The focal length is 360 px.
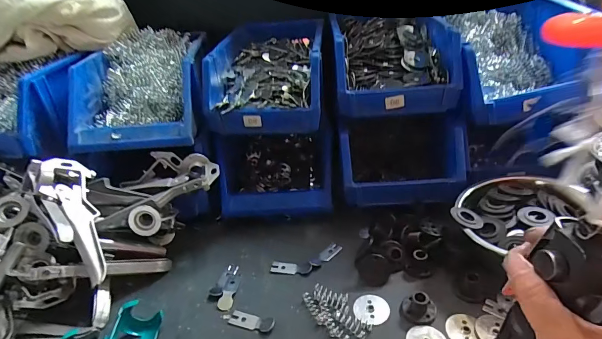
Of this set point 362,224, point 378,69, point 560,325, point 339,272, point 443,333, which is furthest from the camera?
point 378,69

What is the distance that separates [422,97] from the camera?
1.915 feet

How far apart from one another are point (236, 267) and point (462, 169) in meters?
0.40

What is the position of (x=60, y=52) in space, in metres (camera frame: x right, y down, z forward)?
(-0.460, -0.223, 0.678)

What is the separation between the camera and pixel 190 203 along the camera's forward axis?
614 mm

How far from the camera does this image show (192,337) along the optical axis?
459 mm

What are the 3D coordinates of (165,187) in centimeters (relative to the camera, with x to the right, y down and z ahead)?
(-21.0, 2.7, 55.0)

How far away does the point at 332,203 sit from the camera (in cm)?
62.1

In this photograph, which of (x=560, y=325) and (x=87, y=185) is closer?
(x=560, y=325)

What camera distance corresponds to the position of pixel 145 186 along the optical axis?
55.7 centimetres

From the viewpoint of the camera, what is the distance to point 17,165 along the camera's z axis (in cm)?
57.4

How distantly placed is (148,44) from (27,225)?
38.2 centimetres

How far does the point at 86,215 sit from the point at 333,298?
1.205ft

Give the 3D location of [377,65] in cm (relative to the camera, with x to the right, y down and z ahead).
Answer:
(14.9, -20.3, 69.0)

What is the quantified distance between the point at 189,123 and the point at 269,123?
0.431ft

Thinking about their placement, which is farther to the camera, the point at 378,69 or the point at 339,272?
the point at 378,69

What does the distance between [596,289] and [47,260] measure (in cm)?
61.8

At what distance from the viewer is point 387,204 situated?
1.949 feet

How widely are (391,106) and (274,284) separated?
0.34m

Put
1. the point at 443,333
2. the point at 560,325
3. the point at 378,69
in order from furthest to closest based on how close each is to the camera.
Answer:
the point at 378,69 → the point at 443,333 → the point at 560,325

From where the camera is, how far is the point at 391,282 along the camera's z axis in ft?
1.66

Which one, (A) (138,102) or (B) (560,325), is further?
(A) (138,102)

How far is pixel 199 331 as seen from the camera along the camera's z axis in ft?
1.53
